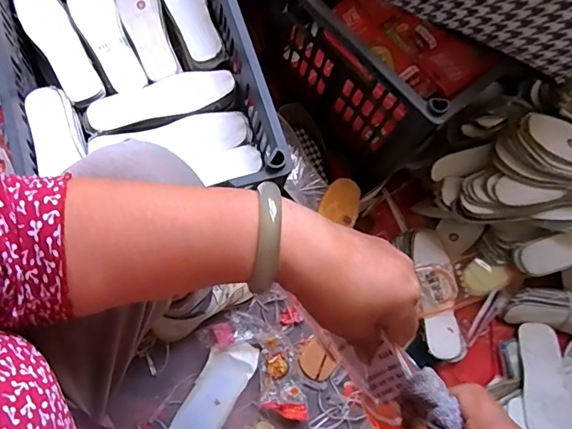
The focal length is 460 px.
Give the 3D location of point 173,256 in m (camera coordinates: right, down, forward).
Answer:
(-0.074, 0.027, 0.286)

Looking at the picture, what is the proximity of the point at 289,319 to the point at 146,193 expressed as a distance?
0.563 m

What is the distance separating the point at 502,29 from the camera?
2.160 feet

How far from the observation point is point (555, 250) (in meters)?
0.837

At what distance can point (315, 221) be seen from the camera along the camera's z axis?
1.007ft

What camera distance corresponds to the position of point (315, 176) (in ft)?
2.870

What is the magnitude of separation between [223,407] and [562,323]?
602mm

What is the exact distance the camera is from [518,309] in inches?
34.03

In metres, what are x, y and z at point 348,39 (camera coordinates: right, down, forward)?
(0.081, -0.244, 0.697)

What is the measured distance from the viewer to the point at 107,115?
68.3 centimetres

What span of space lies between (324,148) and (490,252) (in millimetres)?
347

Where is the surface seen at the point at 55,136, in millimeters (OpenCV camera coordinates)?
(-330, -112, 618)

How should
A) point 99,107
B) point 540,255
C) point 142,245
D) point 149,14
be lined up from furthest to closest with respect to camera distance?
1. point 540,255
2. point 149,14
3. point 99,107
4. point 142,245

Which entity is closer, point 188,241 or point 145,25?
point 188,241

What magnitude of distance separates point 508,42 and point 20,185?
63.0cm

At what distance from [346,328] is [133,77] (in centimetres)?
56.3

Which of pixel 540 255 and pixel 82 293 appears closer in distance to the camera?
pixel 82 293

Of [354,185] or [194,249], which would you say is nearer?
[194,249]

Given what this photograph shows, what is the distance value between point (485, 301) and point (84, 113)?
2.420 feet

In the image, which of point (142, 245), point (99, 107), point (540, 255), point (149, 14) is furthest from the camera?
point (540, 255)

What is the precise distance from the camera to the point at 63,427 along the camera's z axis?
258mm

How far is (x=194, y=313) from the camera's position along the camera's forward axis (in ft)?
2.184

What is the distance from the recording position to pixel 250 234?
0.288 metres
